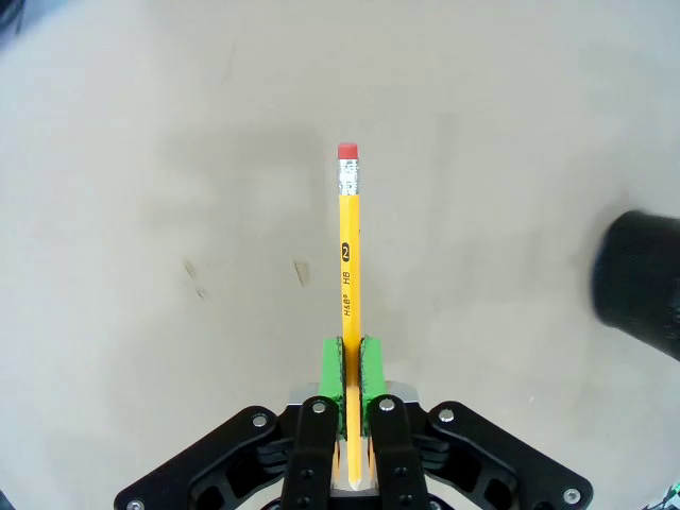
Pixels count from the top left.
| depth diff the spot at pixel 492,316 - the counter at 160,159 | 2.9cm. |
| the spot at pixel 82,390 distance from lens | 19.8cm. |
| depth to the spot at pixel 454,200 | 18.9cm. |
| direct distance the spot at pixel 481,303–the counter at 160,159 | 18.6cm. |
